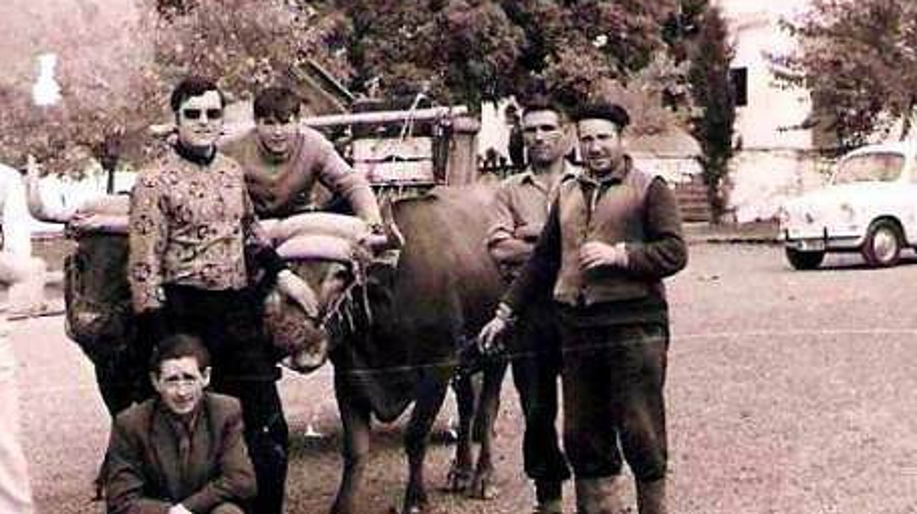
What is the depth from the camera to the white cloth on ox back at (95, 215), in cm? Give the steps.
Edges: (69, 219), (128, 219)
Physical size across the line of sight ≈ 25.6 cm
Apparent size = 128 - 69 = 59 px
Focal length ≈ 1590 px
Depth = focal length · physical size / apparent size = 1590 · 25.6 / 59 = 689.9 cm
